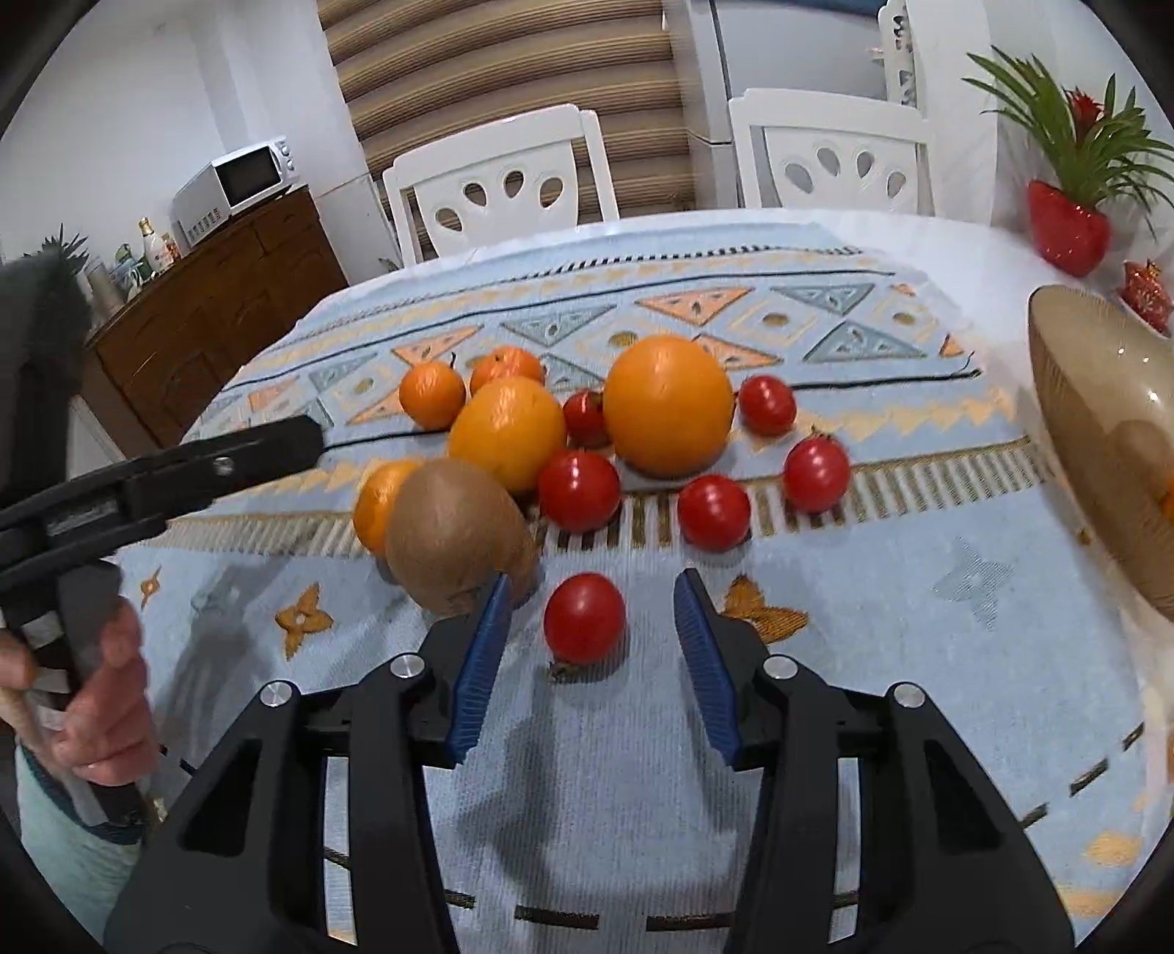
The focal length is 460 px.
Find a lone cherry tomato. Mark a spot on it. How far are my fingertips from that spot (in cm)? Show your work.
Where the fingertips would meet: at (590, 596), depth ≈ 12.9 cm
Lone cherry tomato: at (585, 618), depth ≈ 13.9 cm
Forward = object depth - fingertip depth = 13.9 - 12.9 = 1.0 cm
Right of the fingertips ≈ -0.1 cm
Down from the fingertips ≈ 1.0 cm
Total distance = √(forward² + right² + down²) = √(1.0² + (-0.1)² + 1.0²) = 1.4 cm
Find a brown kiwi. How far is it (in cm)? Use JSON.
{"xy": [458, 536], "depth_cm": 13.9}
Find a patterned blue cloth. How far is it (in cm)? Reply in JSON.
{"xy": [899, 605], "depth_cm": 13.5}
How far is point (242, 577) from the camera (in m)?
0.211
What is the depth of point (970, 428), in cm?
17.7
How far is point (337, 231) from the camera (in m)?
1.624
